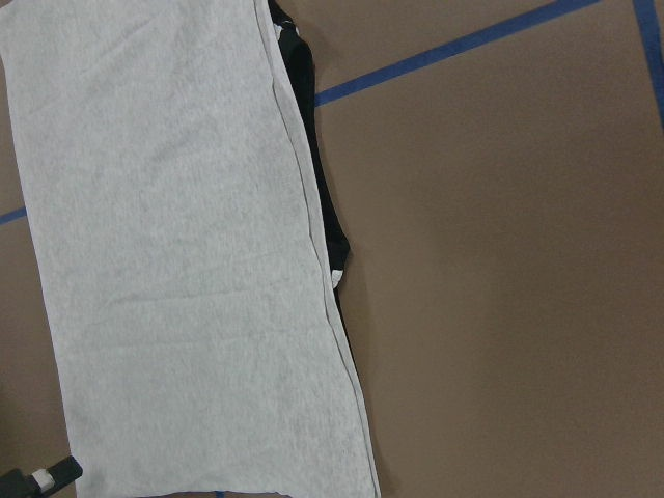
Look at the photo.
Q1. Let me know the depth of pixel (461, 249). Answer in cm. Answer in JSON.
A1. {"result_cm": 33.6}

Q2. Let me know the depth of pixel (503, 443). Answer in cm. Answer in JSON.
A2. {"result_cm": 33.1}

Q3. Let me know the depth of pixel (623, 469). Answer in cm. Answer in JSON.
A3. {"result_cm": 30.2}

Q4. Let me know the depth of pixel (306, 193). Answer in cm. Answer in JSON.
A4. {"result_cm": 38.0}

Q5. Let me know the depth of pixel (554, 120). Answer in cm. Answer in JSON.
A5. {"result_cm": 30.8}

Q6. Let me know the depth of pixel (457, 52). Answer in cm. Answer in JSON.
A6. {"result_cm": 33.1}

